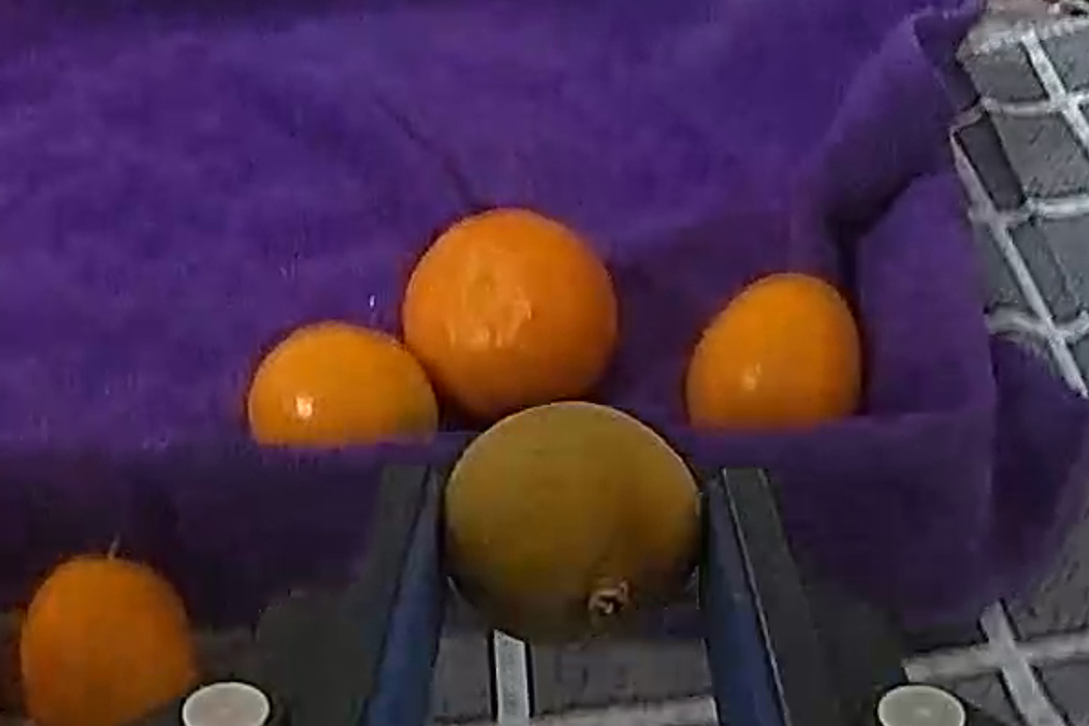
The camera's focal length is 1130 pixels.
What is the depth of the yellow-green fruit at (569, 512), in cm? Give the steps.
Real size ≈ 2.4 cm
Edges: (548, 403), (594, 632)
Size in the image = √((594 − 548)² + (632 − 403)²) = 234 px
Distance = focal length × real size ÷ size in the image = 1130 × 2.4 ÷ 234 = 11.6 cm
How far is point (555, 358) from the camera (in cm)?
20.3
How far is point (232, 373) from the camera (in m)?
0.230
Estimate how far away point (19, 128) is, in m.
0.303
